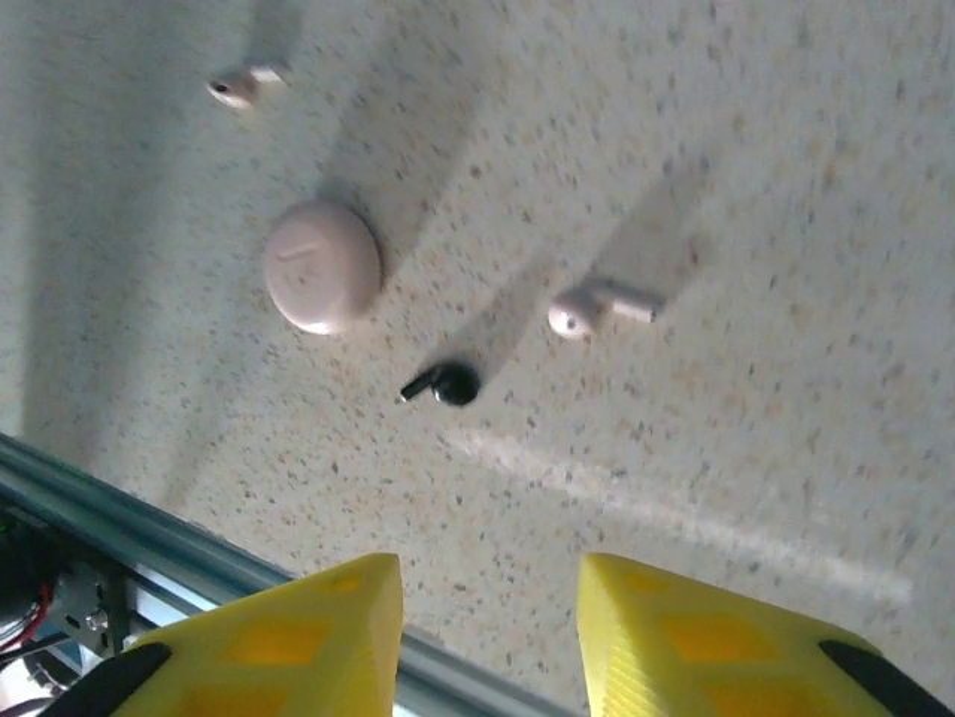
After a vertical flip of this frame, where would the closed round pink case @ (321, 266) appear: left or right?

left

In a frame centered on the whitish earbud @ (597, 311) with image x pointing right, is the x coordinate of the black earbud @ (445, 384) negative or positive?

negative

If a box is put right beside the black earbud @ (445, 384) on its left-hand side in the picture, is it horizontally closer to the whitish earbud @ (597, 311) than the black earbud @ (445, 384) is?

no

